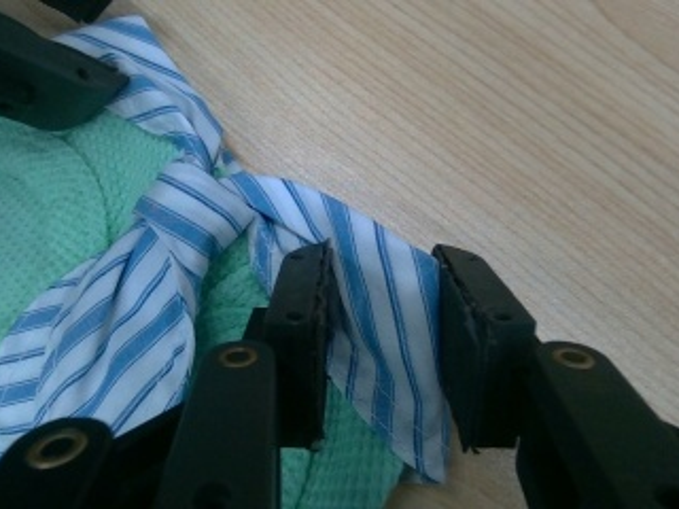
Does pixel (66, 285) appear deeper in the image than pixel (448, 319)? Answer yes or no.
yes
Please estimate how far pixel (213, 387) lies from pixel (361, 346). Don't use digits.
four centimetres
How far is pixel (421, 367) from me, looking through this camera? Don't use digits.
nine centimetres
